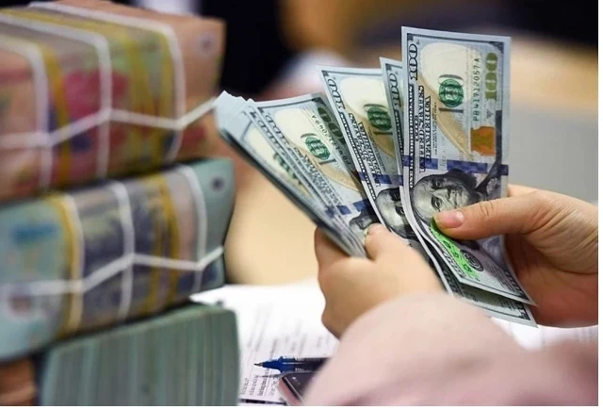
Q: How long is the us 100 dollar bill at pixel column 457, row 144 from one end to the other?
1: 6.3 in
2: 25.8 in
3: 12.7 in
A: 1
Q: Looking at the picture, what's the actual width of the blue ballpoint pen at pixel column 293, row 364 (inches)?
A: 0.3 in
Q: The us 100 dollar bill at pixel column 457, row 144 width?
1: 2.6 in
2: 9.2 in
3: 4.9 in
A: 1
